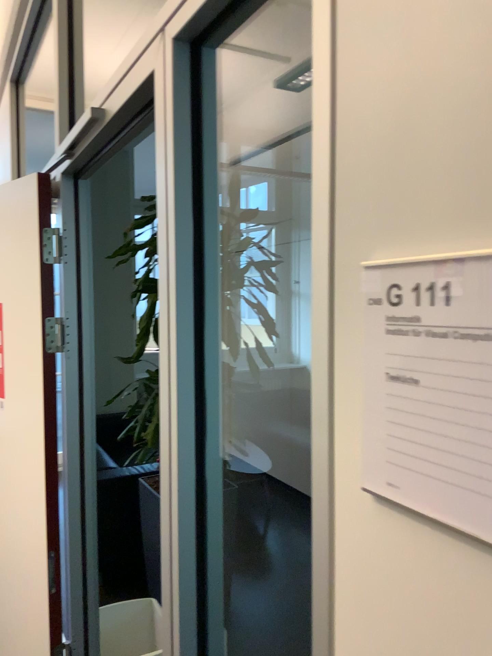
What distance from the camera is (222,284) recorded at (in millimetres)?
2730

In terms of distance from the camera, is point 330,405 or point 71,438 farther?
point 71,438

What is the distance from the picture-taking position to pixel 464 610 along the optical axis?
1.39 feet

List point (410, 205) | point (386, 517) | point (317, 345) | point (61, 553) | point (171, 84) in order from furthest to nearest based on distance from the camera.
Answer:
1. point (61, 553)
2. point (171, 84)
3. point (317, 345)
4. point (386, 517)
5. point (410, 205)

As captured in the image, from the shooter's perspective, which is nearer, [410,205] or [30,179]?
[410,205]

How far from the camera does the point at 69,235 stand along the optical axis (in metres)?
1.85

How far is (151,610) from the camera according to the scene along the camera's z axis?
2.51 metres

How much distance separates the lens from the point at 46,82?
3.38 metres

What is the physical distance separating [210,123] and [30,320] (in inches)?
49.4

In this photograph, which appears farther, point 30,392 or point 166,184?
point 30,392

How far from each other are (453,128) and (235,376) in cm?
219

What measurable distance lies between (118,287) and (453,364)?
4642mm

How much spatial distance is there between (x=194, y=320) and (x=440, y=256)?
1.95ft

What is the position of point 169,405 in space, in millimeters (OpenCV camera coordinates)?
(-135, 150, 967)

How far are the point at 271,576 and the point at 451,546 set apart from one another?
3.13 meters

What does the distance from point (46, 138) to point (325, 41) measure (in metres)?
3.46

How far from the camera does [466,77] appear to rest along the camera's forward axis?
0.41 m

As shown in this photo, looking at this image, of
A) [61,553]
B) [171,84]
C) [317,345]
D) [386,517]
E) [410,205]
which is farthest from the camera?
[61,553]

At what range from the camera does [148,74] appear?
103 centimetres

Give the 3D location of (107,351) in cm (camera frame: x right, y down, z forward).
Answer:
(-123, 27, 487)

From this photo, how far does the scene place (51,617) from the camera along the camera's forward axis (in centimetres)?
190

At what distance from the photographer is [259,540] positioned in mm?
3703

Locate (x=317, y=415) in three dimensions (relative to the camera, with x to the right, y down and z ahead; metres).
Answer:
(0.08, 0.10, 0.57)
